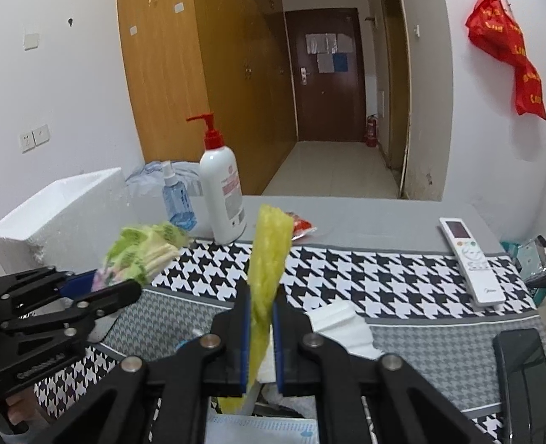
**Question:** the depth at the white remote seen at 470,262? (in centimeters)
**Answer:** 26.9

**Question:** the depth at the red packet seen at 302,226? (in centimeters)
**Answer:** 38.0

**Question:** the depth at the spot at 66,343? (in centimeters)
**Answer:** 9.1

